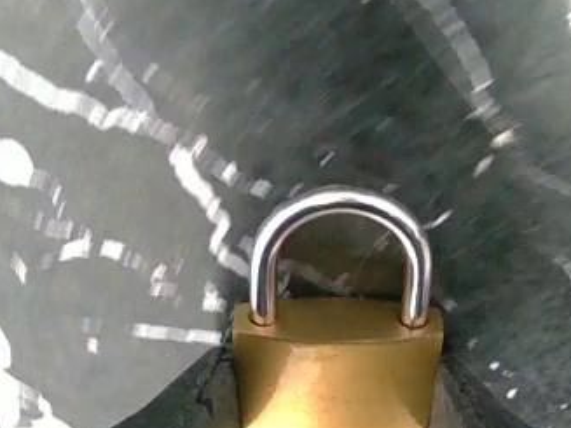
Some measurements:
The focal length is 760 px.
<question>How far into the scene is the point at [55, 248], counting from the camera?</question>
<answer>roughly 139 mm</answer>
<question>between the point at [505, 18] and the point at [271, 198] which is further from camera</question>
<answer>the point at [271, 198]</answer>
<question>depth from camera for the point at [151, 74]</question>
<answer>roughly 116 mm</answer>
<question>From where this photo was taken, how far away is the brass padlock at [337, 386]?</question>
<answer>roughly 129 mm</answer>
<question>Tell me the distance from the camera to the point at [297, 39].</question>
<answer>roughly 110 mm</answer>
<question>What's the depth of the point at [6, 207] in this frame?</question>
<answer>roughly 135 mm</answer>
